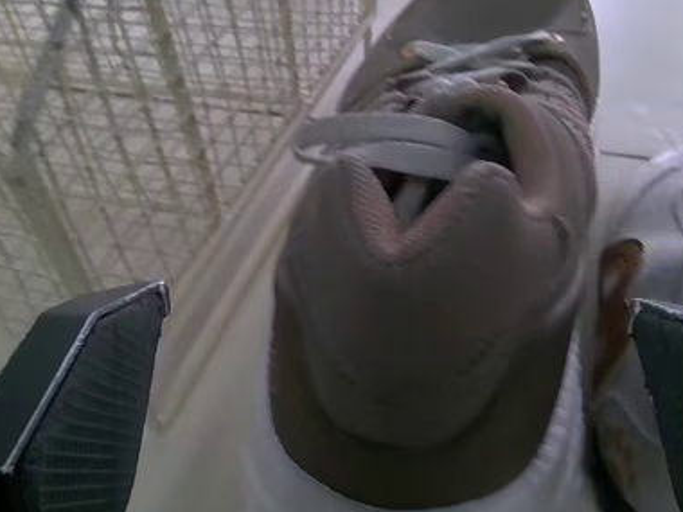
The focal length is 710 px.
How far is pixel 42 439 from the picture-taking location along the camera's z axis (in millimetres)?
62

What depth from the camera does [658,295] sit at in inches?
7.09

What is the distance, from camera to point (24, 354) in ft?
0.24

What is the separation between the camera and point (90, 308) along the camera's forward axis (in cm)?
8.3

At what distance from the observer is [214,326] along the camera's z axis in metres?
0.24

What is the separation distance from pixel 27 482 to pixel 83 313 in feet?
0.08

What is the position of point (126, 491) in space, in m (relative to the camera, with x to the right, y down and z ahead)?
(-0.026, 0.029, 0.084)

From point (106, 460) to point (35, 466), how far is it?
17mm

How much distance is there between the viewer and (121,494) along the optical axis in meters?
0.08

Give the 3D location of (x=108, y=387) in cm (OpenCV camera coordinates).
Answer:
(-2.7, 1.5, 8.0)

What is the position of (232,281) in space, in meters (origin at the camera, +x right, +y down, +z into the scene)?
(-0.039, 0.009, 0.252)

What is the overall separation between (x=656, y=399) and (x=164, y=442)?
0.15 meters

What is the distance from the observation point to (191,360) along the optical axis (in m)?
0.23

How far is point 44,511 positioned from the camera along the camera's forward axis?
0.06 metres

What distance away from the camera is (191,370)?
0.23 metres
